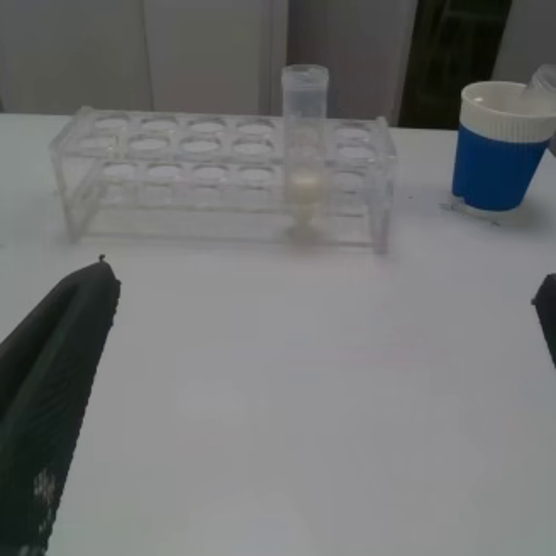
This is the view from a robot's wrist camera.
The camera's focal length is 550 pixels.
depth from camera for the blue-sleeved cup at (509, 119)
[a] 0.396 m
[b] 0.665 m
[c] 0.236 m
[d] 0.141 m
[a] 0.396 m

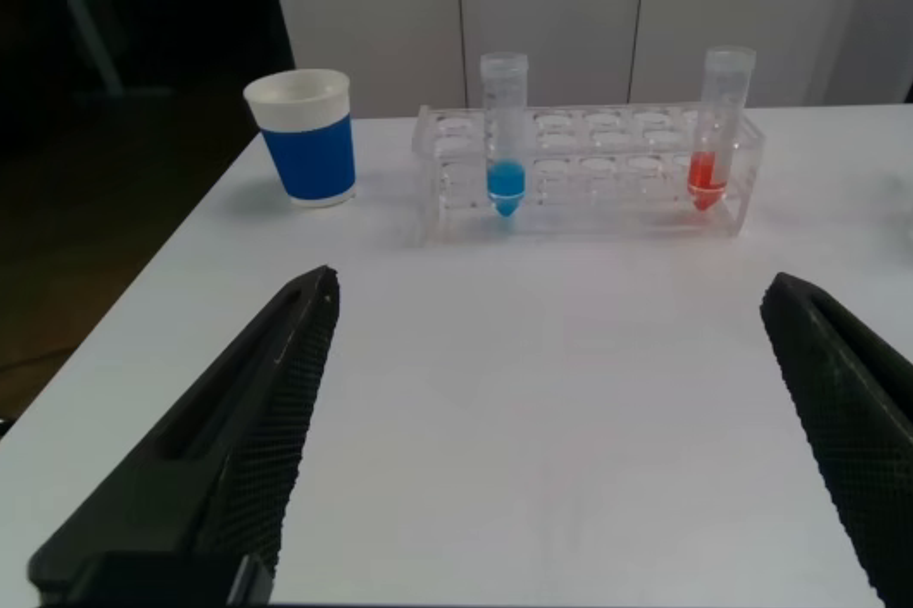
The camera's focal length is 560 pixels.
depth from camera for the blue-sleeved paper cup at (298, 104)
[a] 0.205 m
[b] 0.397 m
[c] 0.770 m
[b] 0.397 m

